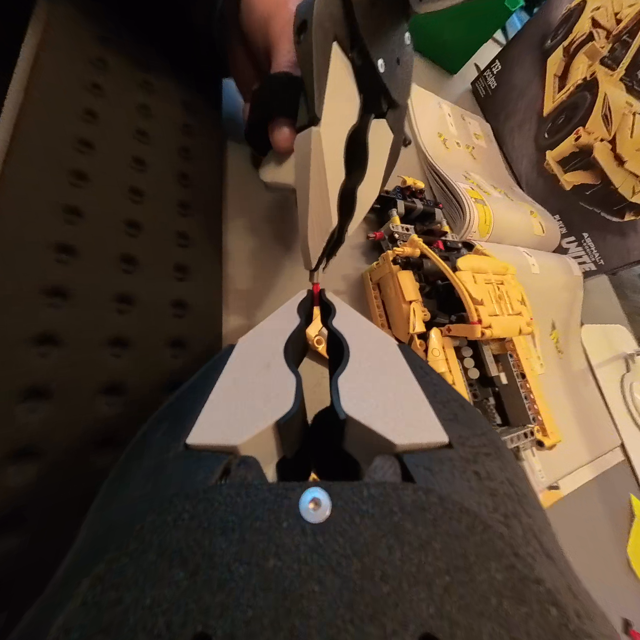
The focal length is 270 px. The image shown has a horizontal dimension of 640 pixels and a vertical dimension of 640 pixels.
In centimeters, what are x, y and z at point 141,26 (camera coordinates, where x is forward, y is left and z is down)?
(18.3, 12.2, -19.9)

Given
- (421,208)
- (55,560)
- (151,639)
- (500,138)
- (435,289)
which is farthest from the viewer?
(500,138)

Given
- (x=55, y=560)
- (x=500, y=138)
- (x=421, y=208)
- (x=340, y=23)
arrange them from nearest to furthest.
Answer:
(x=55, y=560) < (x=340, y=23) < (x=421, y=208) < (x=500, y=138)

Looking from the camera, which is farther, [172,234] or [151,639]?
[172,234]

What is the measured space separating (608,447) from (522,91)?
1.654 ft

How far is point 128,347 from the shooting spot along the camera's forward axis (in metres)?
0.126

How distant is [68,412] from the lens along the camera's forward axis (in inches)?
4.28

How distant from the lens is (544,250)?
14.08 inches

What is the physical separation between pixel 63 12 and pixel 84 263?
6.41 inches

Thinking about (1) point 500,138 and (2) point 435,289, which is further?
(1) point 500,138

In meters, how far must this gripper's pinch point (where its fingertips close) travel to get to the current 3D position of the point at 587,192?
0.450

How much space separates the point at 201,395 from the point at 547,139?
56.1cm

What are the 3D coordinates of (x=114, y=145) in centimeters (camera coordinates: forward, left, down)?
(15.0, 11.5, -9.7)

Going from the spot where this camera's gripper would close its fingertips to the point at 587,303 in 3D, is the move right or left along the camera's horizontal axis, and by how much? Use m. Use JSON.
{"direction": "right", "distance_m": 0.404}

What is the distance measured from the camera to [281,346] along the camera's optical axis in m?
0.093

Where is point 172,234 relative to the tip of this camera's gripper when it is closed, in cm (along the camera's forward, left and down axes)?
(0.1, 8.3, -3.4)

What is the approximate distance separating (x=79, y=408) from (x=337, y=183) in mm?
153

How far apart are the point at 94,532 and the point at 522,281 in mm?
360

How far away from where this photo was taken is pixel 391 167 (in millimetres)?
174

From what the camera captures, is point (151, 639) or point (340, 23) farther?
point (340, 23)

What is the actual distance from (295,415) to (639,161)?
0.514 m

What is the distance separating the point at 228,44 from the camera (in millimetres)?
184

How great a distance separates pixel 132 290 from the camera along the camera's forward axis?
0.439 ft

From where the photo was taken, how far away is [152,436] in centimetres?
6.6

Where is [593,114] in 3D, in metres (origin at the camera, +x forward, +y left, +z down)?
(0.350, -0.357, -0.268)

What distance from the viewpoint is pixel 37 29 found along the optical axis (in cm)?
16.0

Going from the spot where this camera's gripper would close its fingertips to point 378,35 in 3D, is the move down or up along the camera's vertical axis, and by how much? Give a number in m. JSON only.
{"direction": "up", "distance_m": 0.134}
